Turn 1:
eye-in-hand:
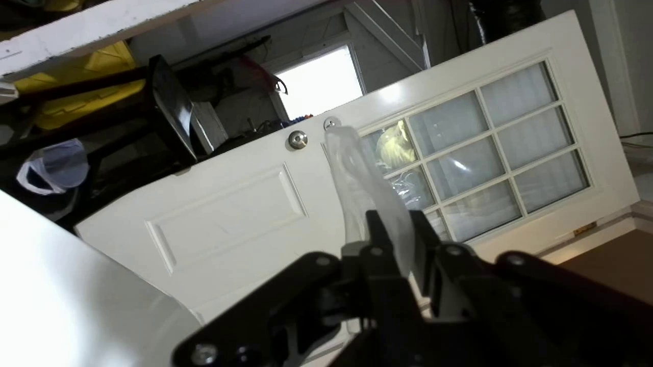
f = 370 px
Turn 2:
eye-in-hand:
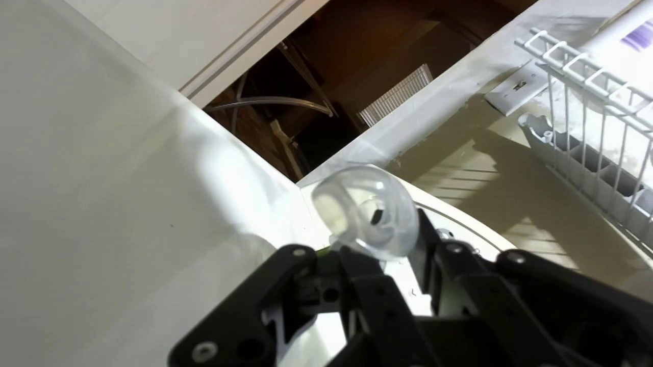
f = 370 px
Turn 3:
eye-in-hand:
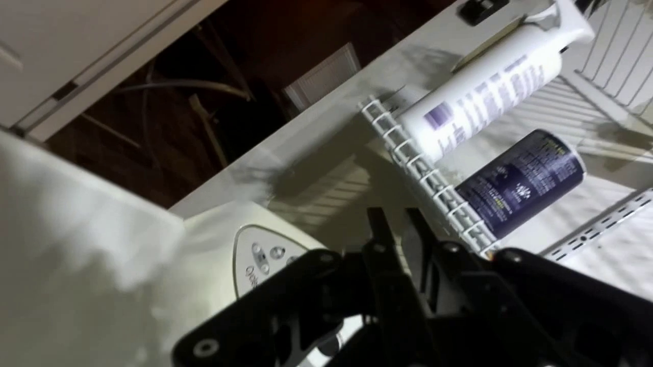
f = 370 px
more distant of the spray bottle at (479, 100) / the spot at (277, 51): spot at (277, 51)
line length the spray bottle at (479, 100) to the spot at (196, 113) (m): 3.81
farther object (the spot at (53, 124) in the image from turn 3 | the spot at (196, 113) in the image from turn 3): spot at (196, 113) in the image from turn 3
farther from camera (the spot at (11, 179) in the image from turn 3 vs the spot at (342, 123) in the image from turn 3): spot at (342, 123) in the image from turn 3
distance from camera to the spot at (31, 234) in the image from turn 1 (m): 0.19
